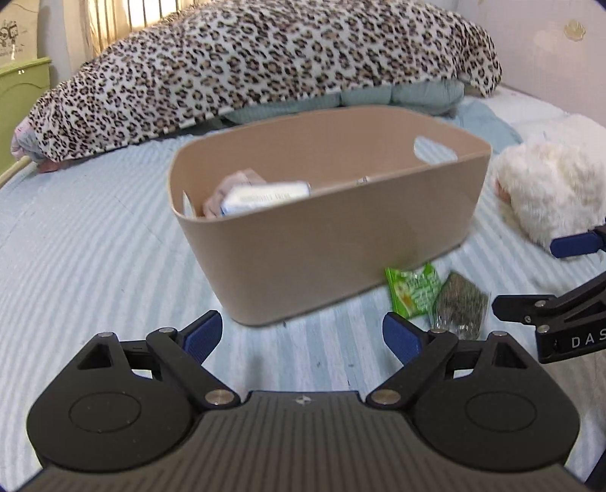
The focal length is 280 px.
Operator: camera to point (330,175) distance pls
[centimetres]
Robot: Roughly 37.7 centimetres.
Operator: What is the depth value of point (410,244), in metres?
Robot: Roughly 0.226 metres.
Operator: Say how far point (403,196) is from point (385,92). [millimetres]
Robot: Approximately 612 millimetres.
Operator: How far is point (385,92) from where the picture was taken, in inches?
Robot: I'd estimate 25.6 inches.
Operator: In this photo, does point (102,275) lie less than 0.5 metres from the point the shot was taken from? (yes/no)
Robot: Yes.
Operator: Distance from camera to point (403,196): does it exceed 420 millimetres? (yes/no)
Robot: No.
